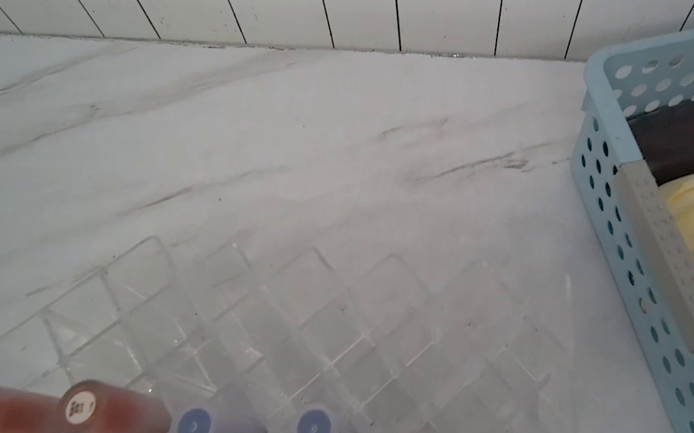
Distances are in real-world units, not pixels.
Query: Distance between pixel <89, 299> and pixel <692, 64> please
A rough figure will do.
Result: 374 millimeters
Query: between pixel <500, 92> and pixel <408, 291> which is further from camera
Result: pixel <500, 92>
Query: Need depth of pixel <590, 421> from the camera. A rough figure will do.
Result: 215 millimeters
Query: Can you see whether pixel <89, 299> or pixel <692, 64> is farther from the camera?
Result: pixel <89, 299>
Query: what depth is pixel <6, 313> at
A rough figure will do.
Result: 315 millimeters
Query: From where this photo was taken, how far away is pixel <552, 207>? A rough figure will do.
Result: 276 millimeters
